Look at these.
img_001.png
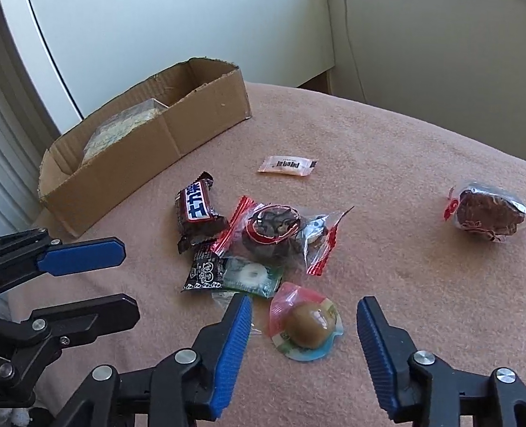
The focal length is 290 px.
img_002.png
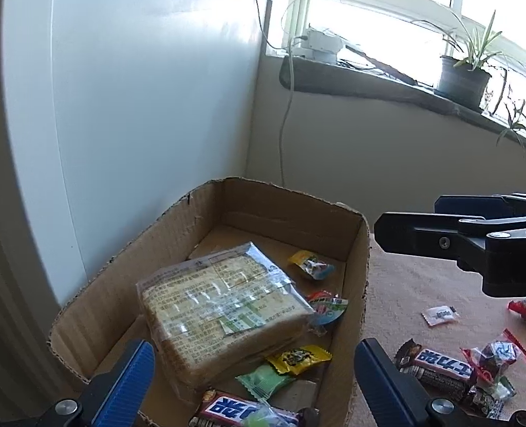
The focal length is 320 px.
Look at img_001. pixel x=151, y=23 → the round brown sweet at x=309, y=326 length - 47.2 cm
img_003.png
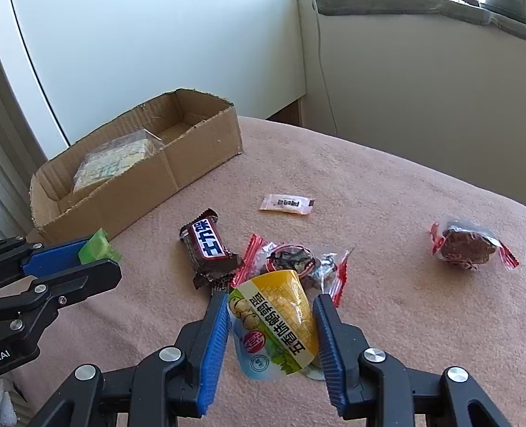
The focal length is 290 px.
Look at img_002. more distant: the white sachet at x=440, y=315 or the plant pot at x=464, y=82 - the plant pot
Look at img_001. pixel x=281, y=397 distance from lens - 12.7 cm
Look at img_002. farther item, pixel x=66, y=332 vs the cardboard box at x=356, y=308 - the cardboard box at x=356, y=308
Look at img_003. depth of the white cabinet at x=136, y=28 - 35.0 cm
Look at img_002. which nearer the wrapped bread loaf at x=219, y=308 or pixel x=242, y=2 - the wrapped bread loaf at x=219, y=308
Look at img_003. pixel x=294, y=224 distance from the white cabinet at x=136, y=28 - 39.2 cm
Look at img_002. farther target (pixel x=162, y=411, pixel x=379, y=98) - pixel x=379, y=98
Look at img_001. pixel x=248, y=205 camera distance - 21.0 cm
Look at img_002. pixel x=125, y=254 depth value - 21.5 cm
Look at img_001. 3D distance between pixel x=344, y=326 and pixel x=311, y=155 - 15.6 cm
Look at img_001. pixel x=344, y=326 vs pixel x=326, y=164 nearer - pixel x=344, y=326
